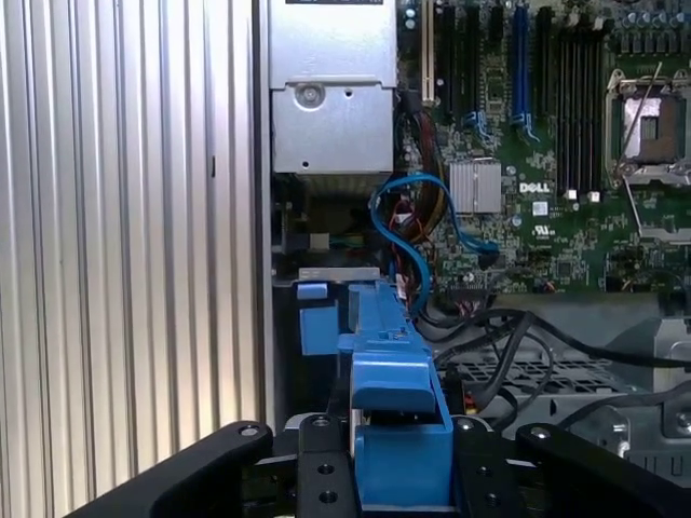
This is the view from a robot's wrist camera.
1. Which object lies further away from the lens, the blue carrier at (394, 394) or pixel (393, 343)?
Pixel (393, 343)
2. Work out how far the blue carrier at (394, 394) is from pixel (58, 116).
41cm
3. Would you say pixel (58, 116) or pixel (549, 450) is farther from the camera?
Pixel (58, 116)
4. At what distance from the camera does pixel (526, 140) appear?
37cm
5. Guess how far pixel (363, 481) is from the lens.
10cm
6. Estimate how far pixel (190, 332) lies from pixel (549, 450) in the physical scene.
34cm
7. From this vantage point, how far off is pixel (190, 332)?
39cm
